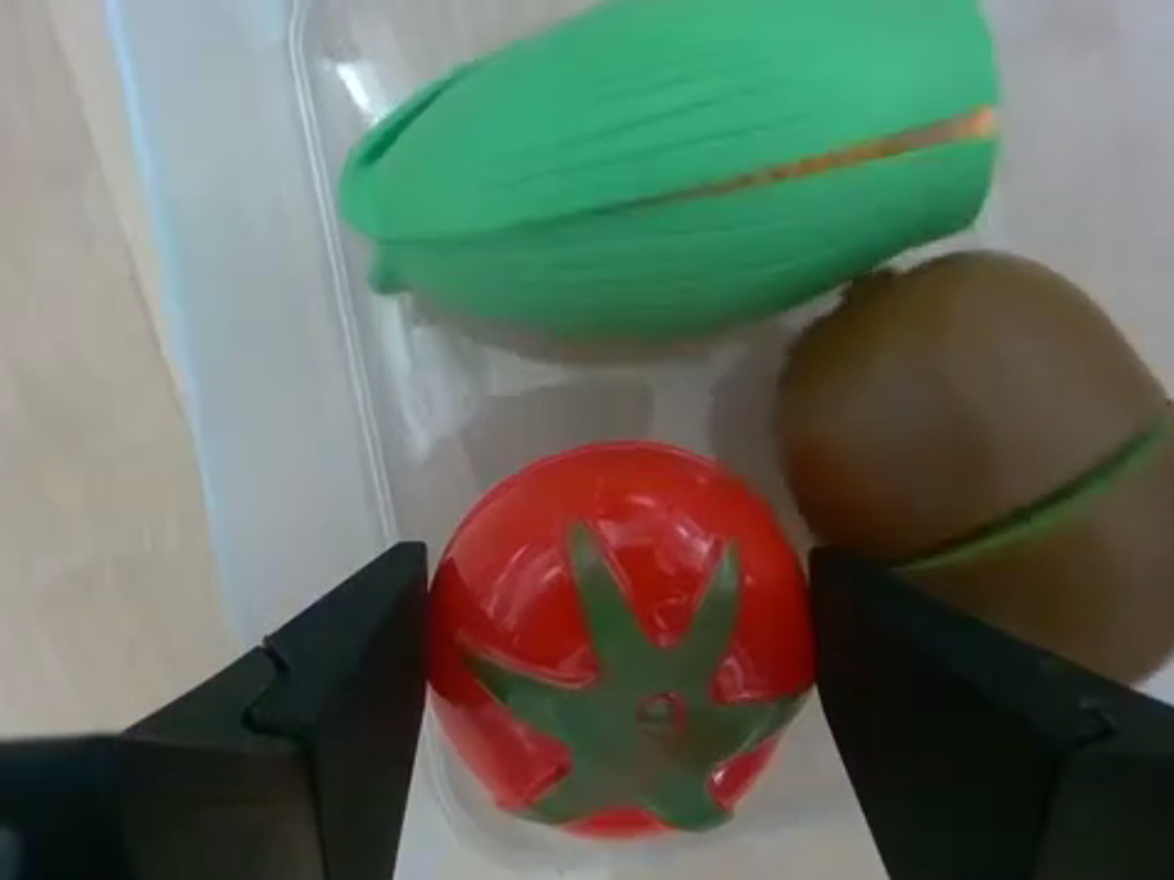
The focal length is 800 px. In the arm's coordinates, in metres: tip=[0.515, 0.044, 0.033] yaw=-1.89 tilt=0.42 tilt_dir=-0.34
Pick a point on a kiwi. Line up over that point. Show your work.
Kiwi: at (1002, 458)
Spot straight below the gripper: (636, 592)
Error right in the picture ~ 0.041 m
Error up in the picture ~ 0.018 m
Picture right, in the arm's axes = (cos(yaw), sin(yaw)) = (cos(-1.89), sin(-1.89)) = (-0.314, -0.949)
Picture up, in the arm's axes = (-sin(yaw), cos(yaw)) = (0.949, -0.314)
Move = error right * picture right + error up * picture up = 0.041 * (-0.314, -0.949) + 0.018 * (0.949, -0.314) = (0.004, -0.045) m
Goal = tip + move = (0.515, 0.044) + (0.004, -0.045) = (0.519, -0.001) m
Length of the move = sqrt(0.004**2 + (-0.045)**2) = 0.045 m
Lined up to begin with (within 0.02 m)? 0.045 >= 0.02, so no
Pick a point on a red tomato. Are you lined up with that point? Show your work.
Red tomato: at (619, 638)
Spot straight below the gripper: (636, 592)
Error right in the picture ~ -0.004 m
Error up in the picture ~ -0.003 m
Picture right, in the arm's axes = (cos(yaw), sin(yaw)) = (cos(-1.89), sin(-1.89)) = (-0.314, -0.949)
Picture up, in the arm's axes = (-sin(yaw), cos(yaw)) = (0.949, -0.314)
Move = error right * picture right + error up * picture up = -0.004 * (-0.314, -0.949) + (-0.003) * (0.949, -0.314) = (-0.002, 0.005) m
Goal = tip + move = (0.515, 0.044) + (-0.002, 0.005) = (0.513, 0.049) m
Length of the move = sqrt((-0.002)**2 + 0.005**2) = 0.005 m
Lined up (within 0.02 m)? 0.005 < 0.02, so yes
